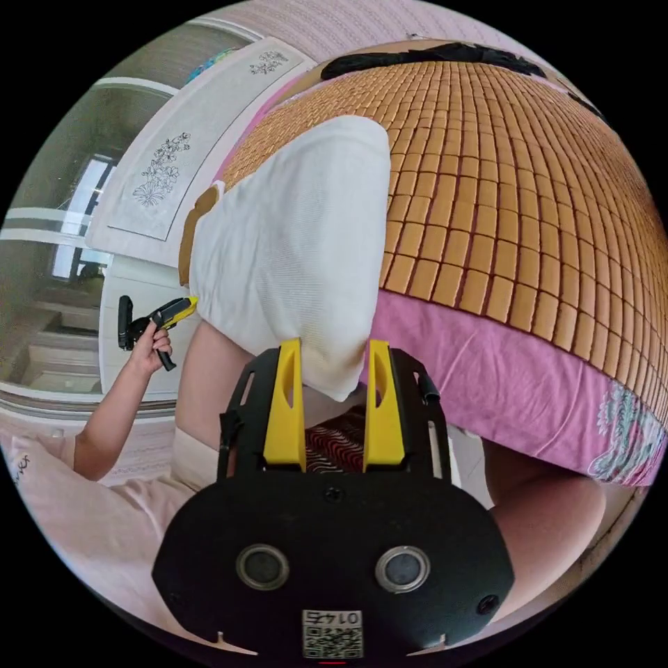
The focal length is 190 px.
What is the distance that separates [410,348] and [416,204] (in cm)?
16.5

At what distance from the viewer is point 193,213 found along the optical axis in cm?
55.8

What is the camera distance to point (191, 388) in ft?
0.92

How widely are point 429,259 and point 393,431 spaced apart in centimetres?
17.3

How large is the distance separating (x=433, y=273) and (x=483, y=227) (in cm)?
7.6

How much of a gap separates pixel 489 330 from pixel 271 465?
0.19 metres

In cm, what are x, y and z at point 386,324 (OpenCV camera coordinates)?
(5.3, -1.6, 19.9)

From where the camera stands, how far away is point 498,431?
14.3 centimetres

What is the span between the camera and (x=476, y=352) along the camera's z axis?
148mm

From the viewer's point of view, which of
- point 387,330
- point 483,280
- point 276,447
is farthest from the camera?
point 387,330

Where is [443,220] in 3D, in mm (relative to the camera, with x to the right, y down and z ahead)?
(115, -127, 165)

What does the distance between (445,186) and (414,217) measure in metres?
0.06

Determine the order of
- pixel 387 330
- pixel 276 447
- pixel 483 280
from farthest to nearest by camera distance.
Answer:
pixel 387 330 → pixel 483 280 → pixel 276 447

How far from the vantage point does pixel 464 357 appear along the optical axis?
15.5cm

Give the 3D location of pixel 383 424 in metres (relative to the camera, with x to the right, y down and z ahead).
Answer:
(0.018, 0.032, 0.069)

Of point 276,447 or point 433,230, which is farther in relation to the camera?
point 433,230

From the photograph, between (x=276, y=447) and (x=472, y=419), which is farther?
(x=472, y=419)

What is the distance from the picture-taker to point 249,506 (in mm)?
39

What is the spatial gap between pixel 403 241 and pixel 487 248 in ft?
0.29

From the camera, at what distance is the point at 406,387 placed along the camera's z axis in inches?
3.23

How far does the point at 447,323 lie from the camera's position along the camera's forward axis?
0.16 meters

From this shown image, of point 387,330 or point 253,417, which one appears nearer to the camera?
point 253,417

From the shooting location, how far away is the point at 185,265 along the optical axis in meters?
0.58
